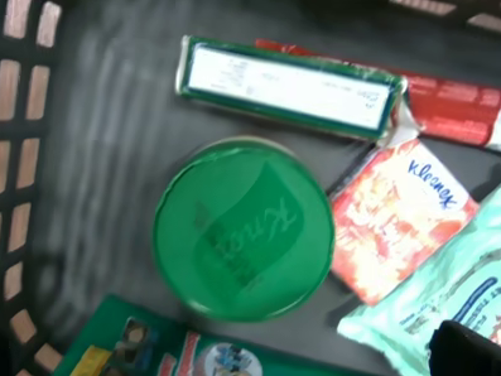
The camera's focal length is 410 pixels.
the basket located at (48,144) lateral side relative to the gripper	Left.
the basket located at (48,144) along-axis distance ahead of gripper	13.6 cm.
